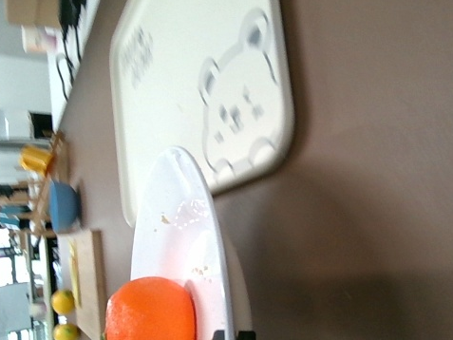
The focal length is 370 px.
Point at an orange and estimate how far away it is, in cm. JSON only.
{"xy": [150, 330], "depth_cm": 23.4}
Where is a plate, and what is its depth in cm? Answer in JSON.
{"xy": [187, 236], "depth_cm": 26.9}
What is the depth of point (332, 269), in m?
0.205
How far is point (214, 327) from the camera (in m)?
0.238
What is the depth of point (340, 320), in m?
0.202
